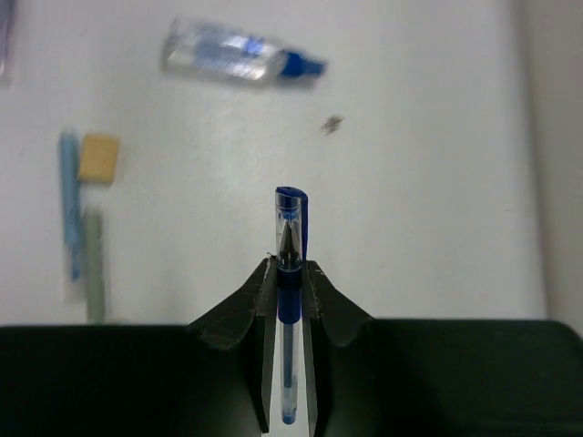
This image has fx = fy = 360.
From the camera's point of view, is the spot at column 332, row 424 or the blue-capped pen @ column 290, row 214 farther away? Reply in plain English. The blue-capped pen @ column 290, row 214, I'd say.
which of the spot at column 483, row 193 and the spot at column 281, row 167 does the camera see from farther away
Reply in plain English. The spot at column 483, row 193.
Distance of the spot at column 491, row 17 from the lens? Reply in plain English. Close to 41.3 centimetres.
